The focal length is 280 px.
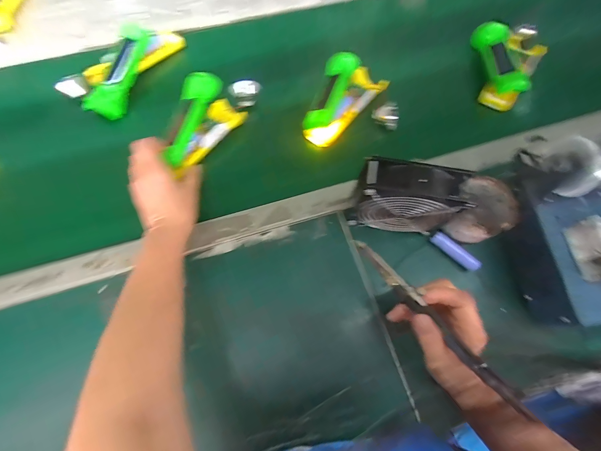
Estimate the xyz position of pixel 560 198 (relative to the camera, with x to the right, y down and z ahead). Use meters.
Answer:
(0.315, -0.033, 0.343)

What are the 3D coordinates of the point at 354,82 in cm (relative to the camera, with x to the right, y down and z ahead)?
(9.1, -24.1, 47.5)

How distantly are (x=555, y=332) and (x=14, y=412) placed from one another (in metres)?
0.687

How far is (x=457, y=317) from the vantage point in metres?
0.278

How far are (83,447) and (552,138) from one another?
0.708 metres

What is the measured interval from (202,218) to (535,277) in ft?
1.610

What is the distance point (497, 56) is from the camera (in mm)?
491

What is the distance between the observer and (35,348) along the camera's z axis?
1.337ft

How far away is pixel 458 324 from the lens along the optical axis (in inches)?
10.95

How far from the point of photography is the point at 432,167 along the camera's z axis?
12.04 inches

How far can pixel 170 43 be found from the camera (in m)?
0.514

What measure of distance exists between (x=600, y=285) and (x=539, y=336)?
0.091 meters

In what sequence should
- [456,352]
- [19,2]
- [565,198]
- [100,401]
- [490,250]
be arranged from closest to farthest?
1. [100,401]
2. [456,352]
3. [565,198]
4. [490,250]
5. [19,2]

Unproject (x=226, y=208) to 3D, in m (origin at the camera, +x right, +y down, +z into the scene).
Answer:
(-0.133, -0.031, 0.501)

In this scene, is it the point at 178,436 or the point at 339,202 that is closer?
the point at 178,436

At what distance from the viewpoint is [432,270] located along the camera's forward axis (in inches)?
16.33

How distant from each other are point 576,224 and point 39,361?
0.725m

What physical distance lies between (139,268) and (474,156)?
51.0cm

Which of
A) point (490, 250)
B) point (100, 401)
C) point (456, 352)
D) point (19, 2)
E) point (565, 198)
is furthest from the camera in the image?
point (19, 2)

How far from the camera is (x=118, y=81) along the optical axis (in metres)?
0.462

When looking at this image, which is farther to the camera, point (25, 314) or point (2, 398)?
point (25, 314)

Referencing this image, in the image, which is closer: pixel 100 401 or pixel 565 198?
pixel 100 401

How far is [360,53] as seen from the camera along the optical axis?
1.023 metres
